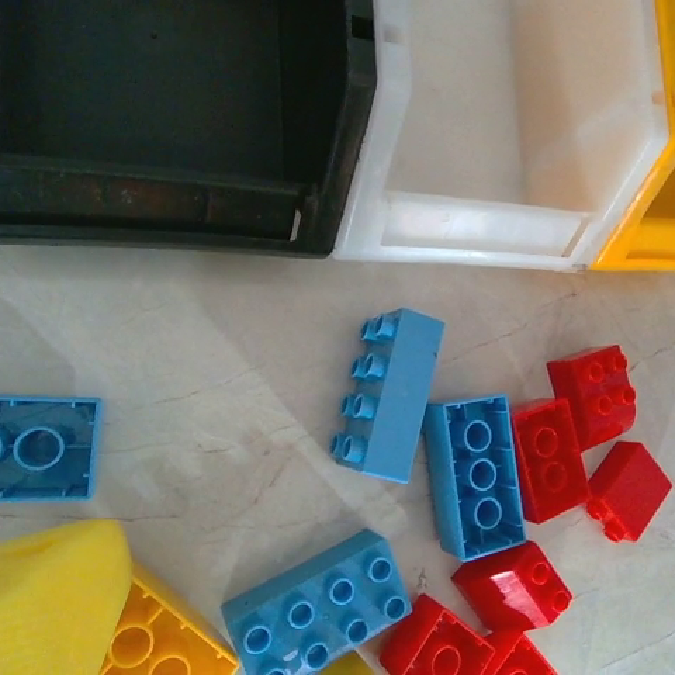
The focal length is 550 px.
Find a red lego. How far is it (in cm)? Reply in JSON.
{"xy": [627, 485], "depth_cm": 26.9}
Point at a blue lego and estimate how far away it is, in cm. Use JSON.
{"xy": [28, 449], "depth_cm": 16.8}
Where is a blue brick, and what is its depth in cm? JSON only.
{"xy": [293, 625], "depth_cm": 18.9}
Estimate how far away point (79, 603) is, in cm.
8.0
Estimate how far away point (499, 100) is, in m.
0.276
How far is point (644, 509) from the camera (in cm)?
27.2
